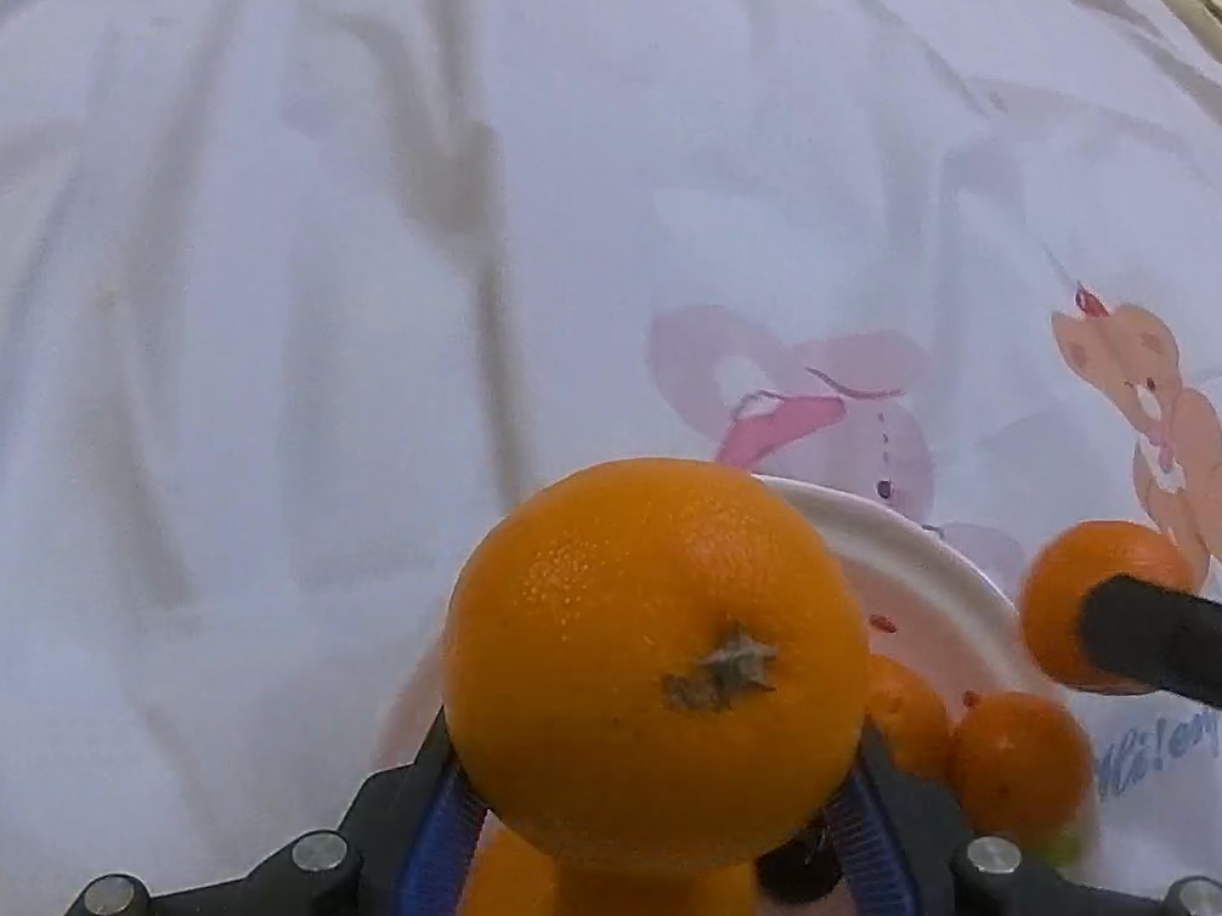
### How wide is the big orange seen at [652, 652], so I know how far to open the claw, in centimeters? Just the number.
5.4

